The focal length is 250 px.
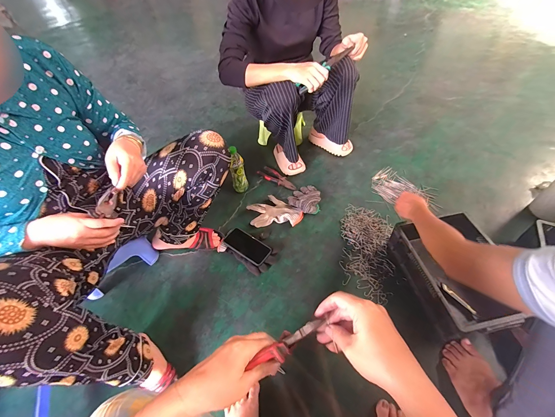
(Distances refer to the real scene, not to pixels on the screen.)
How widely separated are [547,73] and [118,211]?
8.595 ft

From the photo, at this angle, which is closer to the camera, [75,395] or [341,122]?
[75,395]

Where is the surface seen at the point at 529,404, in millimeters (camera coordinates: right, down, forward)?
(439, 341, 437)

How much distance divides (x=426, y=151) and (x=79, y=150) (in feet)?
4.416

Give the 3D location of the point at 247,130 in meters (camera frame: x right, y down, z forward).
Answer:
(-0.170, -0.446, 1.436)

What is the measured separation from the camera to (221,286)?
33.02 inches

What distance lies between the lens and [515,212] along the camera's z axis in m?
0.948

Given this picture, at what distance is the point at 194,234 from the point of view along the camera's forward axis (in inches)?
35.03

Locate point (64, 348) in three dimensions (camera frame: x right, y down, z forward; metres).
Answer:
(-0.356, 0.234, 0.420)

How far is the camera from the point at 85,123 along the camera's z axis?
0.631 m

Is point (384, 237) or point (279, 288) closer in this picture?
point (279, 288)

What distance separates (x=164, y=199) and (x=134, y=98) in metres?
1.494

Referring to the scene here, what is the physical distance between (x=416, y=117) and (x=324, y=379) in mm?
1376

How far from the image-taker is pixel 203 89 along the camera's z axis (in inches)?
71.61

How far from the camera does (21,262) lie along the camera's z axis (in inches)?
17.67

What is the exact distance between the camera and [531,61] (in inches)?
71.55

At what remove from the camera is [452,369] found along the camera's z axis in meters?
0.643

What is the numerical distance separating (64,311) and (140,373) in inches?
10.09

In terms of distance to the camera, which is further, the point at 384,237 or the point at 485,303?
the point at 384,237

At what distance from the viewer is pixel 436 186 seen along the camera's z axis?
1063 mm

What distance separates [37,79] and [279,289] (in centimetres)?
79.9

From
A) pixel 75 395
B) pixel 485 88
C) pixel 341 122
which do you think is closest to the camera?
pixel 75 395

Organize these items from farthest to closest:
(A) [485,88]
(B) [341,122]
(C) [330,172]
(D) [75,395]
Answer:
(A) [485,88] > (C) [330,172] > (B) [341,122] > (D) [75,395]
